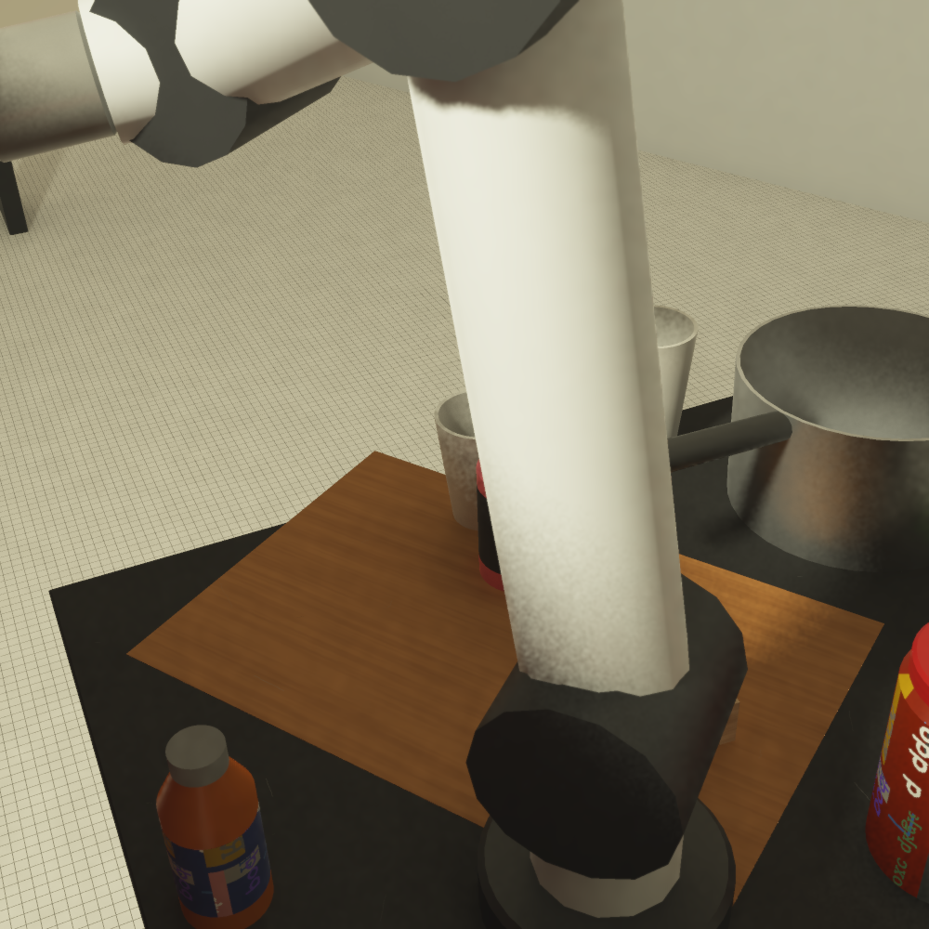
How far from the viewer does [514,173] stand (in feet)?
1.43

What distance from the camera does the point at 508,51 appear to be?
39.5cm

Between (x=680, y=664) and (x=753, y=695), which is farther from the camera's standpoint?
(x=753, y=695)

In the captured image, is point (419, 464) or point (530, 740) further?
point (419, 464)

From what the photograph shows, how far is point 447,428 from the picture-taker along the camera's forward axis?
0.96 meters

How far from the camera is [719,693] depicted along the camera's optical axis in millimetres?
594

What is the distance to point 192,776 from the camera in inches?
24.58

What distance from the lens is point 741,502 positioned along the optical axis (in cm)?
96.2

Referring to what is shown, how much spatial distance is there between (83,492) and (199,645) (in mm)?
1917

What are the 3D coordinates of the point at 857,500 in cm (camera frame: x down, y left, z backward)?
(2.5, -27.4, -88.0)

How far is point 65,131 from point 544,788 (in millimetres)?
429

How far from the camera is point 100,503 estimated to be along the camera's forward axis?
264.7 centimetres

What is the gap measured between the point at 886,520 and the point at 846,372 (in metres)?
0.19

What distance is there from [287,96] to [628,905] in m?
0.45

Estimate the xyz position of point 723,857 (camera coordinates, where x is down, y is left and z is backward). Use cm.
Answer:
(20.8, -13.7, -66.7)

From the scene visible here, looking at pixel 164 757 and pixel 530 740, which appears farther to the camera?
pixel 164 757

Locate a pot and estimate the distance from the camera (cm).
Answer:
(819, 467), 87.8 cm

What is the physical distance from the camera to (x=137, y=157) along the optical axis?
4.34 meters
